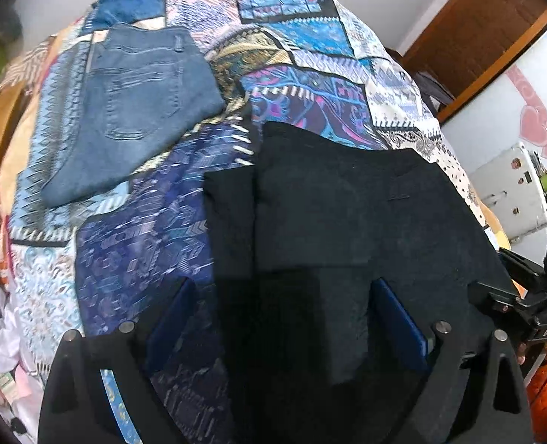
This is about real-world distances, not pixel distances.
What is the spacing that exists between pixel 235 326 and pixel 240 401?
4.3 centimetres

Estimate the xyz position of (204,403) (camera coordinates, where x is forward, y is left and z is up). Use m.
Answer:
(0.090, 0.038, -0.097)

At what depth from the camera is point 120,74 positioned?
0.236 metres

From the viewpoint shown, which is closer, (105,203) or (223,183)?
(223,183)

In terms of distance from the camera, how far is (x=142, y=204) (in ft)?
0.561

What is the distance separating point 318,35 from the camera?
0.371 m

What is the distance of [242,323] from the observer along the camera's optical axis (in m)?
0.108

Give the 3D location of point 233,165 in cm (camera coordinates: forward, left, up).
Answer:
(16.6, 3.0, 4.2)

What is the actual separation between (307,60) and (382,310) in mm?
281

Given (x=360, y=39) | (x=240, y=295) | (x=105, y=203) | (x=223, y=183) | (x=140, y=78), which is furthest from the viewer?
(x=360, y=39)

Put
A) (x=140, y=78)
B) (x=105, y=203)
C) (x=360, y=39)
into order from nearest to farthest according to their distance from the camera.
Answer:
(x=105, y=203), (x=140, y=78), (x=360, y=39)

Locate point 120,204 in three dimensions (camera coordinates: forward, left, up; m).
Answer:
(0.193, 0.154, 0.016)

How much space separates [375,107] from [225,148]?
0.252 meters

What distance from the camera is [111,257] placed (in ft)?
0.518

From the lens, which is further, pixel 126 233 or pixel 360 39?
pixel 360 39

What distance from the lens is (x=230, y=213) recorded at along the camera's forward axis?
13.1 cm

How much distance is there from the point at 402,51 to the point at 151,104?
96.73 inches

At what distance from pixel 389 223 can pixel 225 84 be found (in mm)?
225

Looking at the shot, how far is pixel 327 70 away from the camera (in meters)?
0.245

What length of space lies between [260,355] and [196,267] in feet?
0.198

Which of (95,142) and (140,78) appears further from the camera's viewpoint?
(140,78)

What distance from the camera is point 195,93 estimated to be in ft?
0.751

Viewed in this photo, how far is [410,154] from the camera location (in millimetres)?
186
